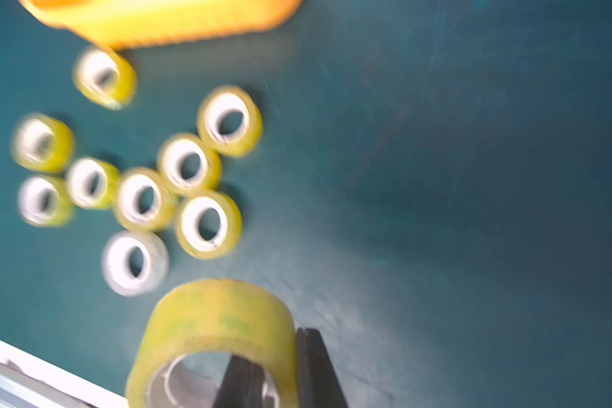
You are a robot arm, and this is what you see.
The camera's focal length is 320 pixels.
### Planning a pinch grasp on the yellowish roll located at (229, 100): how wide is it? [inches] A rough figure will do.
2

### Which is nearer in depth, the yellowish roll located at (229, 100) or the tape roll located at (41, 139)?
yellowish roll

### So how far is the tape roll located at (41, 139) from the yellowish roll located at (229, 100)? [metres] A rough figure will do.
0.20

